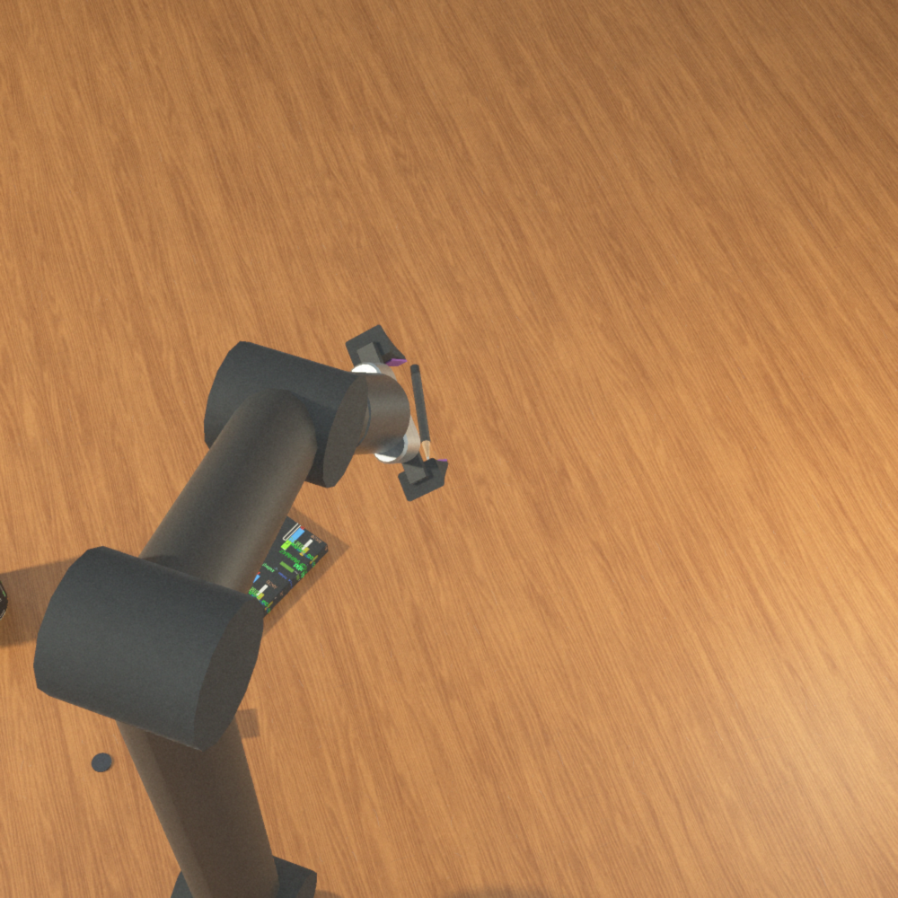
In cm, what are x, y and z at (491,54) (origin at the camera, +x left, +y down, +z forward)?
(-6.3, -58.3, 213.1)

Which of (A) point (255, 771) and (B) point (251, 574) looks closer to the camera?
(B) point (251, 574)

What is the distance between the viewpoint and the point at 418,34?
215.5 centimetres

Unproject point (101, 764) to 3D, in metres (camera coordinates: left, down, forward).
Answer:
(0.358, 0.326, 1.490)

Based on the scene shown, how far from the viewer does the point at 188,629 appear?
0.808 m

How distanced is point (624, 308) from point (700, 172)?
275 mm

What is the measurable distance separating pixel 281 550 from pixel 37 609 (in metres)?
0.275

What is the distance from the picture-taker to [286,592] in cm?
160.5

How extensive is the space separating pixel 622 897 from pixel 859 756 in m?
0.298

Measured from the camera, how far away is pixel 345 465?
1168 mm

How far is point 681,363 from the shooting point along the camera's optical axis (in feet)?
5.917

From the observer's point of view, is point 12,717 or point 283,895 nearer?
point 283,895

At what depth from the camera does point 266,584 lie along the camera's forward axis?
1597 millimetres

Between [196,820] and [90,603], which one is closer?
[90,603]

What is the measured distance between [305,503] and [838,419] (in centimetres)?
65.2

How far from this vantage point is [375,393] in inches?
47.86

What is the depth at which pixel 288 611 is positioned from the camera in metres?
1.597
